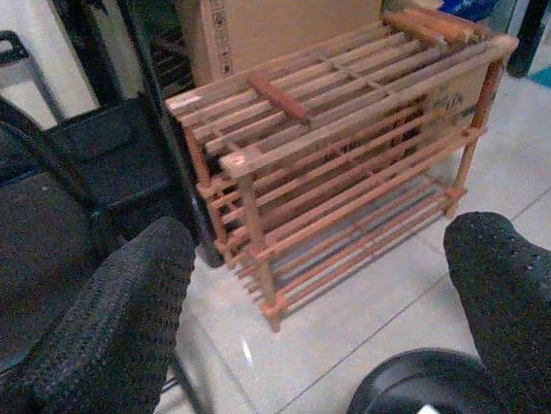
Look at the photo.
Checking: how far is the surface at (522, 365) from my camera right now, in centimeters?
The camera is 6.9 cm from the surface at (522, 365).
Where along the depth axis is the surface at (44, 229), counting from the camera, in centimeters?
Roughly 57.3 cm.
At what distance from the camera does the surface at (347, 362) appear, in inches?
The depth is 30.3 in.
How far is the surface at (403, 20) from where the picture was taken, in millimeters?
That's 756 mm.
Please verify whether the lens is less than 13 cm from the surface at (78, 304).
yes
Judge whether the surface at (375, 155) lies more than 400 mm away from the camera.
yes
